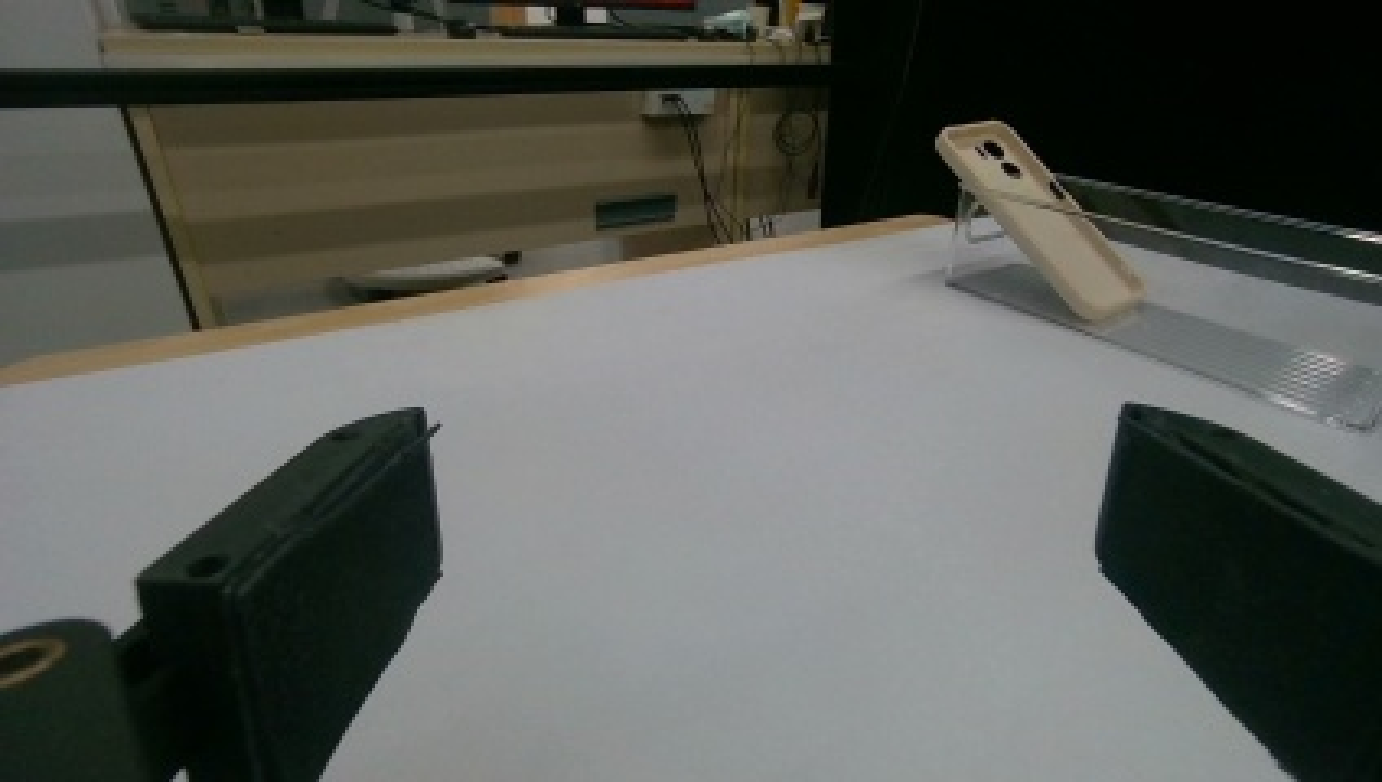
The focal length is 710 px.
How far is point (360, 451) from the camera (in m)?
0.08
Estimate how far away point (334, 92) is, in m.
0.98
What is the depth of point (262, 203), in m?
1.26
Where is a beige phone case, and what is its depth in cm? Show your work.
Location: (982, 148)
Endpoints: (961, 125), (1122, 312)
Apparent span = √((1122 − 961)² + (312 − 125)²) = 247 px
Real span ≈ 17.5 cm
Depth = focal length × real span / apparent span = 710 × 17.5 / 247 = 50.3 cm
